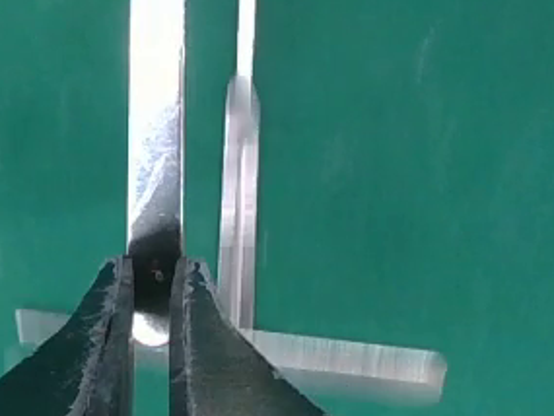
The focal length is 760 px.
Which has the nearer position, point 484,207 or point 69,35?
point 69,35

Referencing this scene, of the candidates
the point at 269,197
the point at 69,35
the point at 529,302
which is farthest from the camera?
the point at 529,302

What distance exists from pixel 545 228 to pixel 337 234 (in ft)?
0.182

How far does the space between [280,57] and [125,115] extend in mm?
41

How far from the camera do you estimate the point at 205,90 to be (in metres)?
0.185

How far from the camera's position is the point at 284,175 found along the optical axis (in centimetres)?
19.7

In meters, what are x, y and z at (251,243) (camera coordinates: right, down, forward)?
(-0.007, 0.009, 0.205)

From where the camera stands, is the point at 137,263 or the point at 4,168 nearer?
the point at 137,263

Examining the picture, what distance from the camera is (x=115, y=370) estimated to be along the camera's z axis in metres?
0.096

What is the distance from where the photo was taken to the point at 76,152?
0.189 m

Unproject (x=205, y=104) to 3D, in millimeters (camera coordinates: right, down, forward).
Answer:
(-18, -26, 186)

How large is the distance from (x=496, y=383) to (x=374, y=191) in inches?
2.97

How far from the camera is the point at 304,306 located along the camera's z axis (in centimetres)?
21.6

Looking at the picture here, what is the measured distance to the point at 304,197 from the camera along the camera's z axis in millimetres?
201

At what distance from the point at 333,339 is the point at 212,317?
0.377 ft

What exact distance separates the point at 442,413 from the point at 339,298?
0.174ft

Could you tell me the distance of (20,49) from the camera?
17.5 centimetres

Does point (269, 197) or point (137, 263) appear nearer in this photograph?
point (137, 263)

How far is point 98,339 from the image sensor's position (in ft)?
0.331

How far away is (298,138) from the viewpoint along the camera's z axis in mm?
193

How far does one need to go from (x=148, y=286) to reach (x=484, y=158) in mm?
105

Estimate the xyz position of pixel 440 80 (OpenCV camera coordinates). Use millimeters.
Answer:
(40, -31, 188)

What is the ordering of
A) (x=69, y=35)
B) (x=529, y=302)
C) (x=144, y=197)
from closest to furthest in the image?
(x=144, y=197) < (x=69, y=35) < (x=529, y=302)
